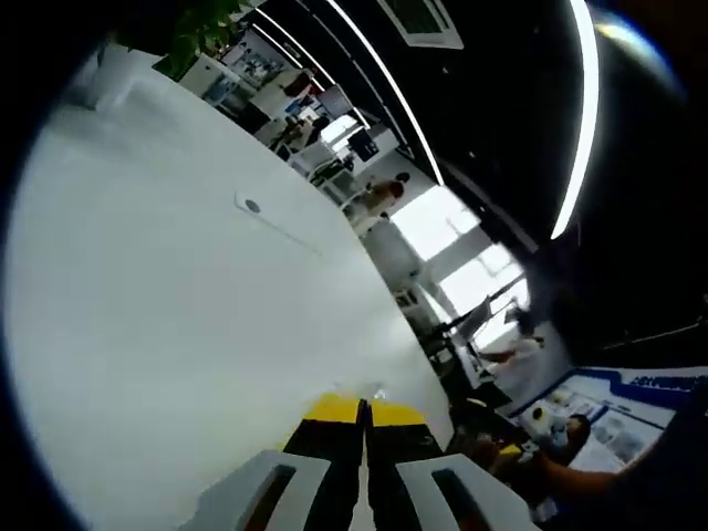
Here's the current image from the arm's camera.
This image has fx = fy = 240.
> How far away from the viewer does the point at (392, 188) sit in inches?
132.1 inches
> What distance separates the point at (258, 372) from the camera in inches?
8.7 inches
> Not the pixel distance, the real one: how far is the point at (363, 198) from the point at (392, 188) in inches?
19.0 inches
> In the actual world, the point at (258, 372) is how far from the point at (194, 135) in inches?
21.1 inches
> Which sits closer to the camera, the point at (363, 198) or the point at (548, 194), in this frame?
The point at (548, 194)
